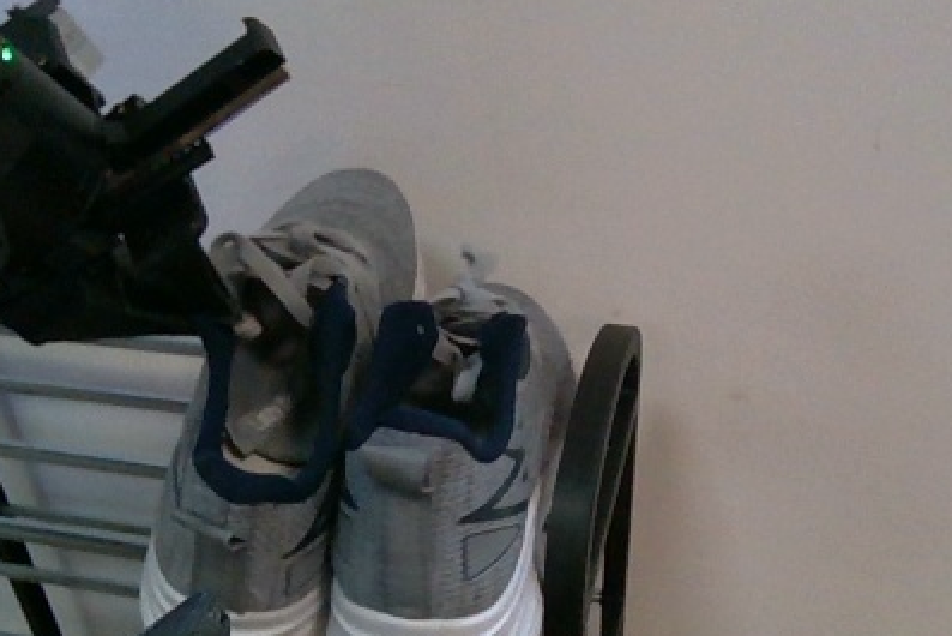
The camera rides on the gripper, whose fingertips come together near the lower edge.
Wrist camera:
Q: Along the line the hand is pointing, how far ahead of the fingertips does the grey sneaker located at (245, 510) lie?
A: roughly 20.9 centimetres
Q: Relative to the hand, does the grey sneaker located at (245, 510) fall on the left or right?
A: left
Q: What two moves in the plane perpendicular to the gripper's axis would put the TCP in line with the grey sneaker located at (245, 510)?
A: 12.0 centimetres to the left, 13.7 centimetres down
